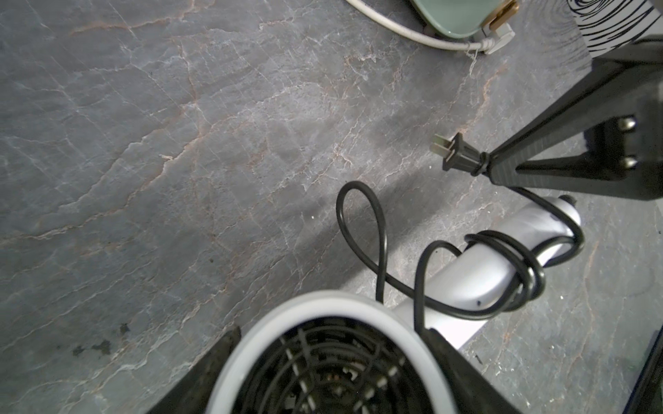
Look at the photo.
Of the spot at 376,122 and the spot at 173,62, the more remote from the camera is the spot at 376,122.
Of the spot at 165,203 and the spot at 235,134, the more remote from the camera is the spot at 235,134.
The camera sees the spot at 573,105 at a depth of six inches.
